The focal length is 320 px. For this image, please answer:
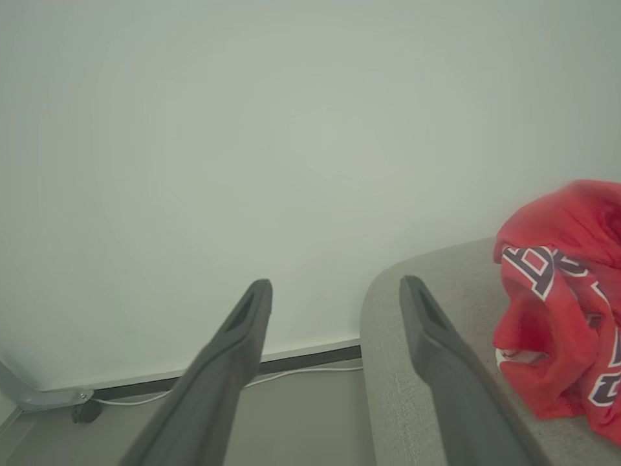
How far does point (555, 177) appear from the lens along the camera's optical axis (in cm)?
59.8

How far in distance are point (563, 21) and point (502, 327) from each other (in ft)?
1.772

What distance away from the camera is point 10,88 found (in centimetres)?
56.7

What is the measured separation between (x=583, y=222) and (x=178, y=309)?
0.780m

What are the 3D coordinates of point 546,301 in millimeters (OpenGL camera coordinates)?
(160, -46, -201)

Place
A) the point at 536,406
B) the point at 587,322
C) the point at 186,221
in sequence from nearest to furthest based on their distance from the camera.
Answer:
the point at 587,322
the point at 536,406
the point at 186,221

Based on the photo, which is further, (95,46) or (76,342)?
(76,342)

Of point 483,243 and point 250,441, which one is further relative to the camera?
point 250,441

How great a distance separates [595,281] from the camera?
0.195 m

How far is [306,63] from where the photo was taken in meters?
0.537

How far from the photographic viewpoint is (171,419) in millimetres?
60

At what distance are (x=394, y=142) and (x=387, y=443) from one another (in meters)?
0.479

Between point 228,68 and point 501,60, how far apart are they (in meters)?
0.449

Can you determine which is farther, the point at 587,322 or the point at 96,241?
the point at 96,241

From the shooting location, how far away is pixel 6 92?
57.0 centimetres

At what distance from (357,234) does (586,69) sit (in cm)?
48.9

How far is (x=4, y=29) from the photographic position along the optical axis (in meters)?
0.528

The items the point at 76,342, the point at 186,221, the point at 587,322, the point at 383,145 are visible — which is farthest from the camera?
the point at 76,342

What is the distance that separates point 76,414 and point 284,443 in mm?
593

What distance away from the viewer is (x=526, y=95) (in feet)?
1.768

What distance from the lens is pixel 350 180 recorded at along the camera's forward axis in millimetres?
619

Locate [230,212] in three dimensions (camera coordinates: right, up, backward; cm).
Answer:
(-16.1, 4.1, -65.7)

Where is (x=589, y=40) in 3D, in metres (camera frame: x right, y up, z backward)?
(0.456, 0.317, -0.496)
